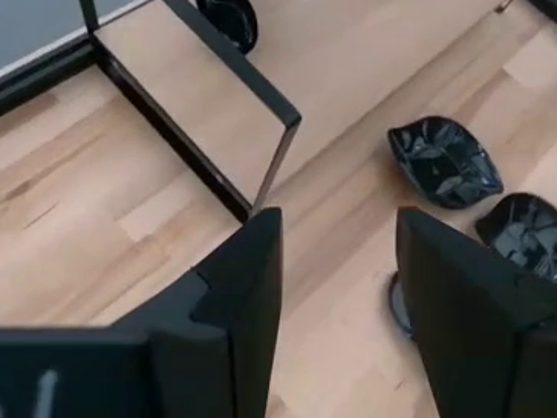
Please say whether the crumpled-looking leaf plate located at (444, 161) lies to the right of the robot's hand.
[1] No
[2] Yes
2
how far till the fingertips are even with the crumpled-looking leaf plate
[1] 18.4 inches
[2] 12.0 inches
2
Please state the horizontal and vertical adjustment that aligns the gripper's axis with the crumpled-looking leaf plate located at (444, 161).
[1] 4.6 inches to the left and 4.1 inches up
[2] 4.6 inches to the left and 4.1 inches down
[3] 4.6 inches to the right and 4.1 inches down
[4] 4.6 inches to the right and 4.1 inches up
3
